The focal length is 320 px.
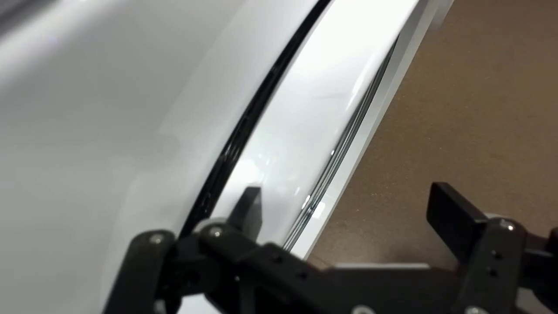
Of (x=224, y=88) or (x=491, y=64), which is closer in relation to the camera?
(x=224, y=88)

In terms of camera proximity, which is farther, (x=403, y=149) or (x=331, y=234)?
(x=403, y=149)

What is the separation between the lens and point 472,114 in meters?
1.08

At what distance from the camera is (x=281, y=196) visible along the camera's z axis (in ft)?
0.49

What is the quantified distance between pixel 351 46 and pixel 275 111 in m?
0.05

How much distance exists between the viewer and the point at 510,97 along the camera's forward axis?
3.644 feet

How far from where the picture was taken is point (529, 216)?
2.990ft

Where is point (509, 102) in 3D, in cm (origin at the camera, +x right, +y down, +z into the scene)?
(78.5, -19.1, 110.1)

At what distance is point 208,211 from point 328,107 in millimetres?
75

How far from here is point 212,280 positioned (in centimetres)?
11.6

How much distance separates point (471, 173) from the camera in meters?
0.97

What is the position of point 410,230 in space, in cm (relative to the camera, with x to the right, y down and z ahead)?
(36.1, 20.2, 88.8)

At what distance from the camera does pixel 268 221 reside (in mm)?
149

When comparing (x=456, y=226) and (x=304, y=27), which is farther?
(x=304, y=27)

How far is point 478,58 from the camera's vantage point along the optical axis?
119.5cm

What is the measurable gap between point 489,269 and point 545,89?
138.8cm

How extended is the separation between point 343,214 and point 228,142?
2.637 feet

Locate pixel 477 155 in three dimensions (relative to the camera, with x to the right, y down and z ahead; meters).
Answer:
(0.615, -0.007, 1.002)

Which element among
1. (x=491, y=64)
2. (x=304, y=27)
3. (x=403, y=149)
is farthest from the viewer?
(x=491, y=64)

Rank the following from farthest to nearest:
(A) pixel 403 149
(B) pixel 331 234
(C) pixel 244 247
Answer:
(A) pixel 403 149, (B) pixel 331 234, (C) pixel 244 247

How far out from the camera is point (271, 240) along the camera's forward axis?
15.0 cm

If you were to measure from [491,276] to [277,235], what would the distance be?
87mm
